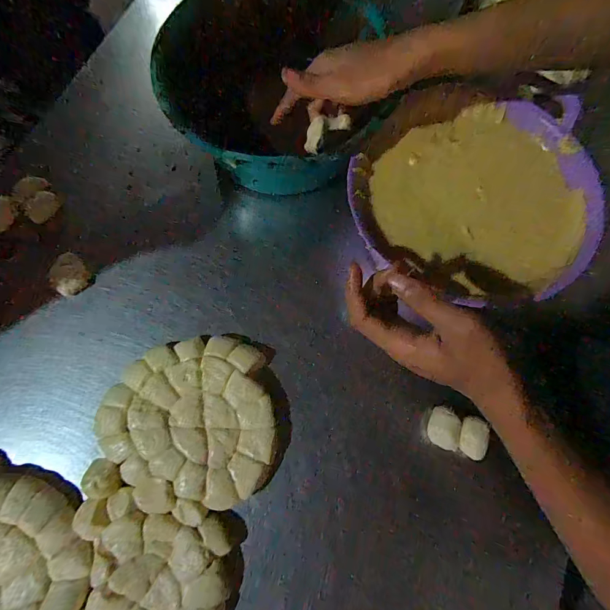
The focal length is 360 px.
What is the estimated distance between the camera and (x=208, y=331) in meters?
0.47

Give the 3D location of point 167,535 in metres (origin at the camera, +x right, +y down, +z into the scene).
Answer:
(-0.148, 0.248, 0.384)

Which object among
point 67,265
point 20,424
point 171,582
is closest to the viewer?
point 171,582

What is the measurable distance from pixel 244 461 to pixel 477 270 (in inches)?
13.52

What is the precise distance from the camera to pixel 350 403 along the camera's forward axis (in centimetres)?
45.2

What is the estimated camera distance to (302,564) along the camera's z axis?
39.3cm

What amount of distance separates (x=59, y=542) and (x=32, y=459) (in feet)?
0.34

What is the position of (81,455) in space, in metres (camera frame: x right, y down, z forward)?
(-0.262, 0.176, 0.417)

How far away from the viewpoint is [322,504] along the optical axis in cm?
41.5

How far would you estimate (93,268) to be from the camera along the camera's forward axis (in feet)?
1.59

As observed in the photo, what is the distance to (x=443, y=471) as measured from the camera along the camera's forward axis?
0.41 m

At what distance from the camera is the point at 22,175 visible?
1.589ft

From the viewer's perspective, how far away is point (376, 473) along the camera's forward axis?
41.9cm

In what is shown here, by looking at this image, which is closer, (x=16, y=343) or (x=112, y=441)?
(x=112, y=441)

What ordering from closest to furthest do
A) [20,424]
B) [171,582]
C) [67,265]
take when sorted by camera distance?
[171,582] → [20,424] → [67,265]

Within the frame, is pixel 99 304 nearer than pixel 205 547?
No

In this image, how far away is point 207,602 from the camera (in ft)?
1.20

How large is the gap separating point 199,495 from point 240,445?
0.07m

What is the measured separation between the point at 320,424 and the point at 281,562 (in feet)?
0.49

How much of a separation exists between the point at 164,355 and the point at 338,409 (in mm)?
227

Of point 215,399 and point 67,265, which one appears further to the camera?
point 67,265

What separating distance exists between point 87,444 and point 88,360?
10.2 centimetres

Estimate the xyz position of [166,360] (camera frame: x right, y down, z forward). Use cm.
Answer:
(-16.9, 6.8, 43.5)
